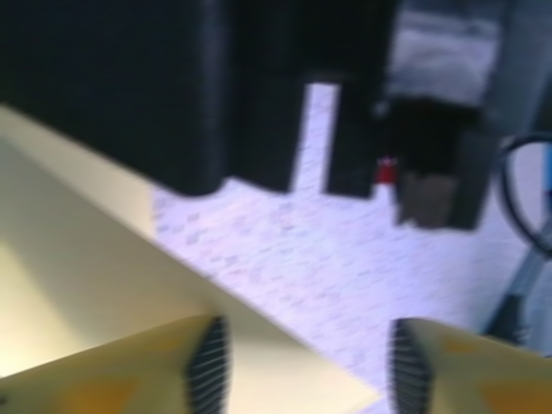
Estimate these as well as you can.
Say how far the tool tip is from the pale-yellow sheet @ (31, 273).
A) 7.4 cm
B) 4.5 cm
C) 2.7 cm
A
